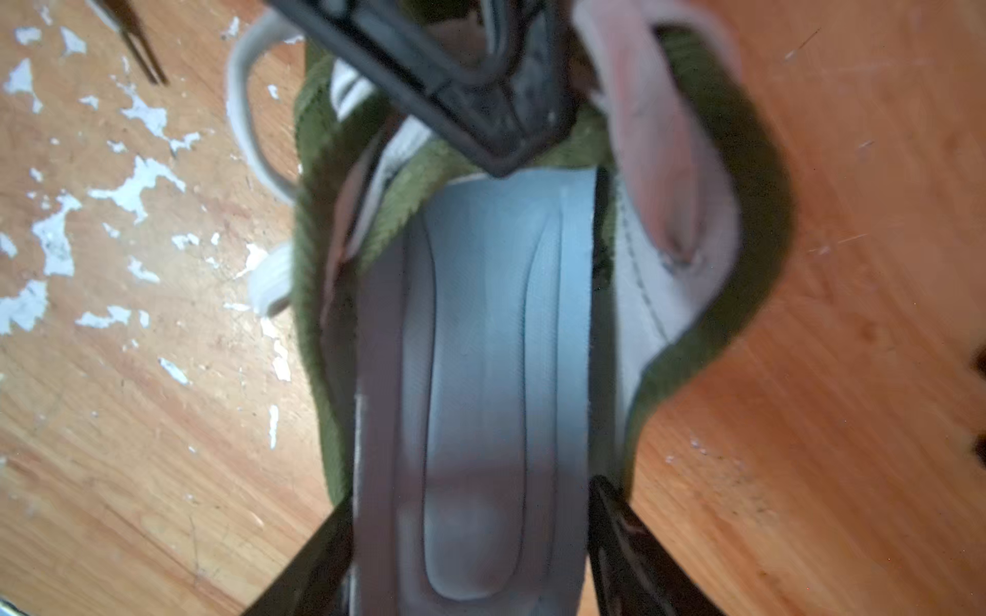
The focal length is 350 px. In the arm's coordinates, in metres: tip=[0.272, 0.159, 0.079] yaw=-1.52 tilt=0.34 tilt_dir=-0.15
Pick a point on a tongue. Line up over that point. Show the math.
Tongue: pixel (422, 198)
Going straight down, the gripper lands at: (484, 497)
Offset right in the picture ≈ -0.013 m
Offset up in the picture ≈ 0.072 m
Picture right, in the arm's axes = (cos(yaw), sin(yaw)) = (cos(-1.52), sin(-1.52)) = (0.051, -0.999)
Picture up, in the arm's axes = (-sin(yaw), cos(yaw)) = (0.999, 0.051)
Move = offset right × picture right + offset up × picture up = -0.013 × (0.051, -0.999) + 0.072 × (0.999, 0.051) = (0.071, 0.017) m
Goal = tip + move = (0.272, 0.159) + (0.071, 0.017) = (0.343, 0.176) m
Length of the move = √(0.071² + 0.017²) = 0.073 m
Lined up already (within 0.02 m)? 0.073 ≥ 0.02, so no
